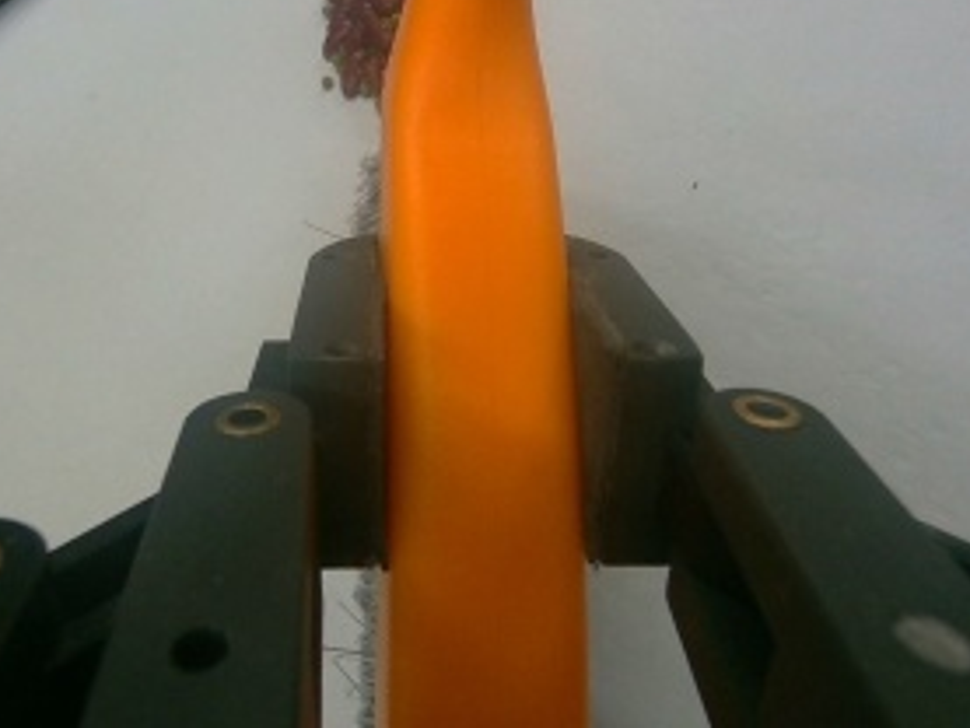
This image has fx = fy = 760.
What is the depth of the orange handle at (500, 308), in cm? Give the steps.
Actual span ≈ 2.0 cm
Edge pixels: (386, 308), (569, 308)
Apparent span = 569 − 386 = 183 px
Depth = focal length × actual span / apparent span = 760 × 2.0 / 183 = 8.3 cm
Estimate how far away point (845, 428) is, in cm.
15.7
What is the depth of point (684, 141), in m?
0.207
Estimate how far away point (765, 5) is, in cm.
22.3
